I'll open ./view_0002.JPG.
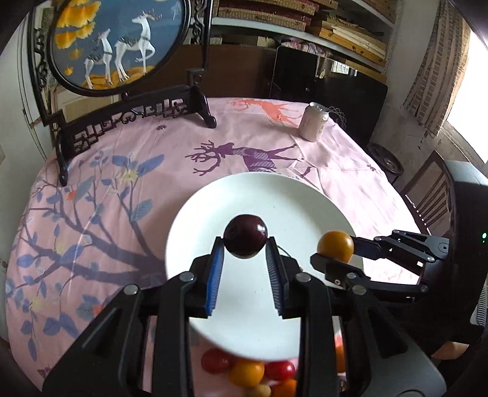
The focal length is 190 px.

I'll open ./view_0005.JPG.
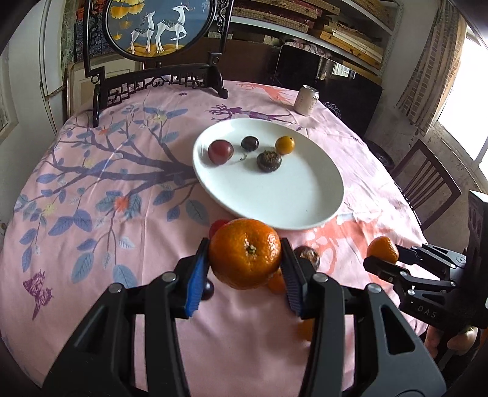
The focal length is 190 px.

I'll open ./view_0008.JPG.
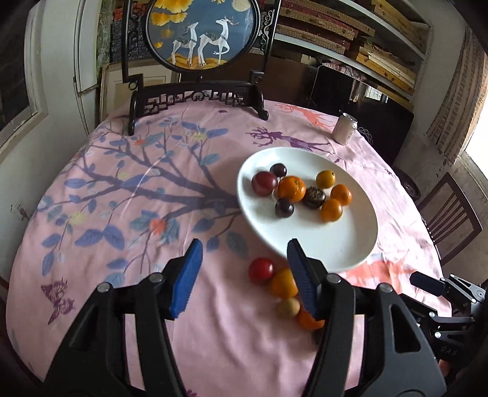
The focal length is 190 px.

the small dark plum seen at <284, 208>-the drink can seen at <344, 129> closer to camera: The small dark plum.
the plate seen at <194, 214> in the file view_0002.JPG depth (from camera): 9.2 in.
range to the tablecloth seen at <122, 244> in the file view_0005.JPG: 7.2 in.
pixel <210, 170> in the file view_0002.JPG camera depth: 12.5 in.
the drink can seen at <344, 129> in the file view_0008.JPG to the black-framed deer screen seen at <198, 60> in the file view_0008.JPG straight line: 17.9 in.
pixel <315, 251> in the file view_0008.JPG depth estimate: 9.6 in.
